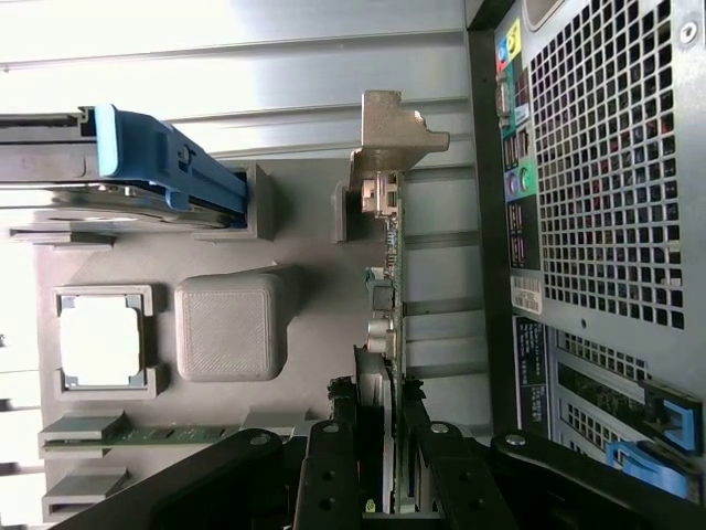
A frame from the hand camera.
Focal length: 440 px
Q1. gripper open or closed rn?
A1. Closed on a circuit board

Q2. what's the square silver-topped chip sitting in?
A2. A grey square holder

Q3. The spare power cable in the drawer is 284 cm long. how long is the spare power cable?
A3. The spare power cable is 284 cm long.

Q4. Tell me how far into the scene pixel (66, 314) sits, measured from the camera. Measure in mm. Format: JSON
A4. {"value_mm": 240}

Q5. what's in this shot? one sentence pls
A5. A black gripper holds an upright circuit board with a metal bracket over a grey fixture holding computer parts, with an open-backed PC case showing ports and a mesh grille on the right.

Q6. Which is more close to camera, the point at (313, 221) or pixel (574, 300)? Format: JSON
A6. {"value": "pixel (574, 300)"}

